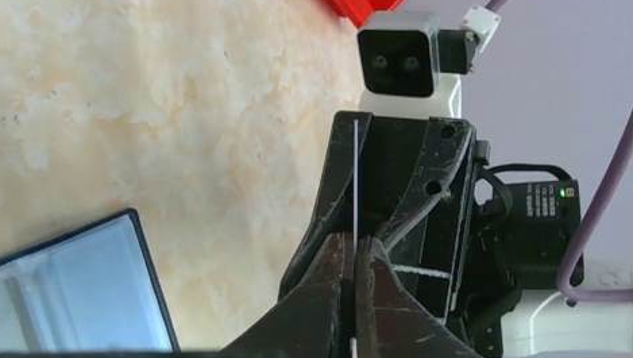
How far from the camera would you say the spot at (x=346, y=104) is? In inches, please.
25.5 in
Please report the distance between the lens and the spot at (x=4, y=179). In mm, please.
284 mm
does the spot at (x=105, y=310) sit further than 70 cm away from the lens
No
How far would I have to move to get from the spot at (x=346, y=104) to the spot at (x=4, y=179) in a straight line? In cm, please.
41.4 cm
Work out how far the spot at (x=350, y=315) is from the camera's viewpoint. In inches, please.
3.7 in
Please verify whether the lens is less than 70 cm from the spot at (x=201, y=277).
Yes
